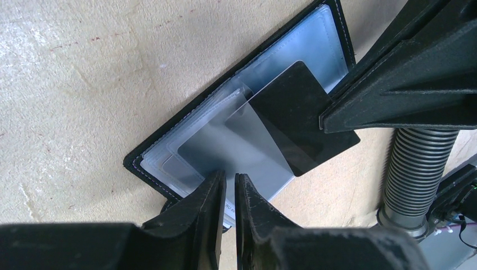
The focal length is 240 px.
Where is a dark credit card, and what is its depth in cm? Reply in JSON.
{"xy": [298, 120], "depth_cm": 14.9}
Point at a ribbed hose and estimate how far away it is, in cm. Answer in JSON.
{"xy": [413, 169], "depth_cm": 24.0}
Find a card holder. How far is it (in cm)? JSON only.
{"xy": [293, 45], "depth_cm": 14.2}
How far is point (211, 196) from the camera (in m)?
0.101
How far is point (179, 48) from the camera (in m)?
0.122
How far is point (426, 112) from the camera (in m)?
0.133
